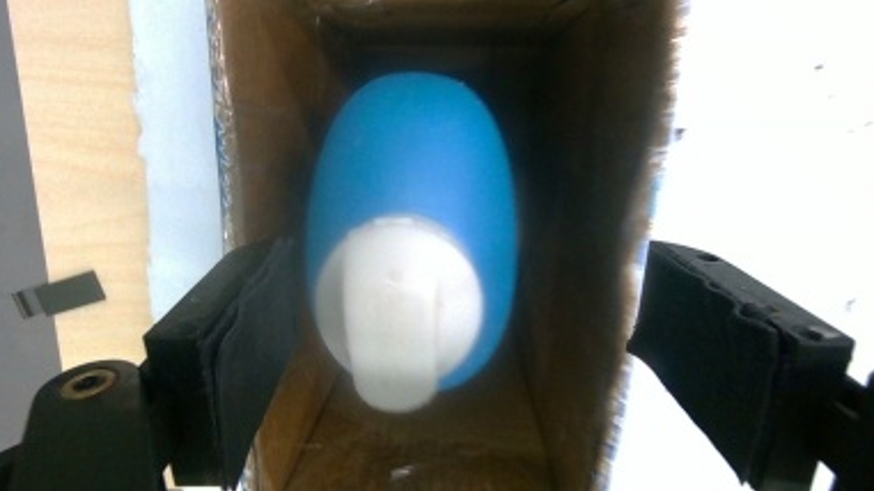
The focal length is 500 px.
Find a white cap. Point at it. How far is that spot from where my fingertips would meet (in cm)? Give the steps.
Where the fingertips would meet: at (457, 267), depth ≈ 11.4 cm
White cap: at (400, 292), depth ≈ 8.6 cm
Forward = object depth - fingertip depth = 8.6 - 11.4 = -2.8 cm
Right of the fingertips ≈ -1.2 cm
Down from the fingertips ≈ 0.3 cm
Total distance = sqrt(forward^2 + right^2 + down^2) = sqrt((-2.8)^2 + (-1.2)^2 + 0.3^2) = 3.1 cm
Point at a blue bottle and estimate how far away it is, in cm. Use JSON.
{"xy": [414, 207], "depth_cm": 10.8}
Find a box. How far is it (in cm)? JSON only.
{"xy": [434, 462], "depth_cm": 17.2}
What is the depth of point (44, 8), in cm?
28.4
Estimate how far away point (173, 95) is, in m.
0.283
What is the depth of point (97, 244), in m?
0.315
